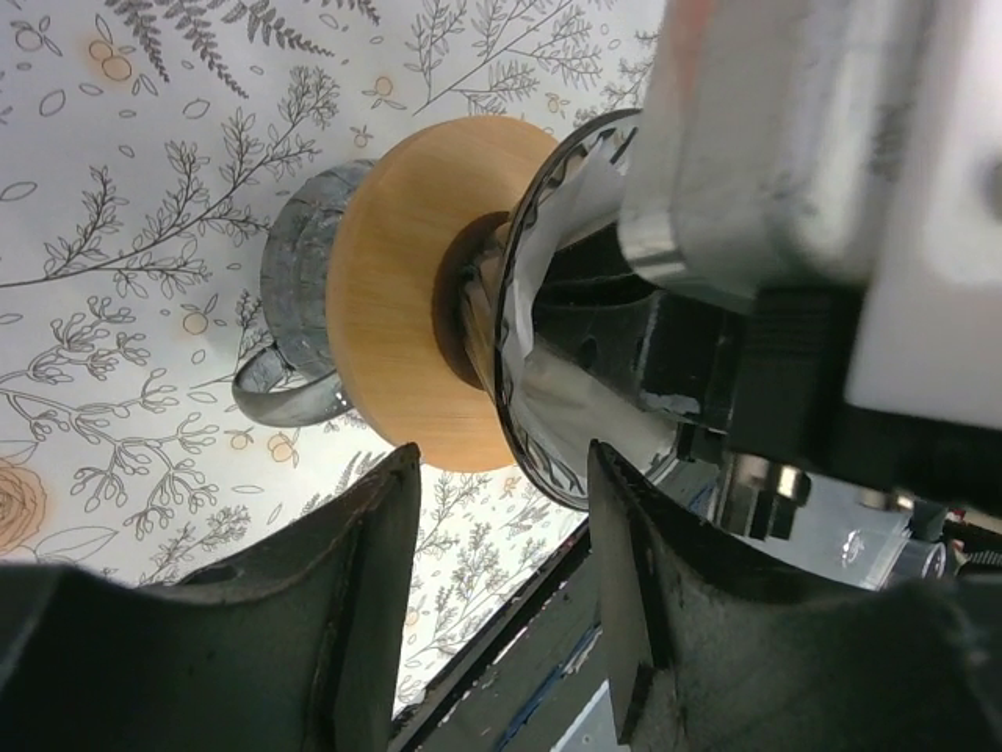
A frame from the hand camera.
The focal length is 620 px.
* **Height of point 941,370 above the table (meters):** 0.256
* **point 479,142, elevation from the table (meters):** 0.109
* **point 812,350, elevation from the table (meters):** 0.246
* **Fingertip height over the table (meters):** 0.161
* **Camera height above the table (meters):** 0.269
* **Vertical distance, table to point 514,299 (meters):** 0.166
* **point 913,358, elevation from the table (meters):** 0.254
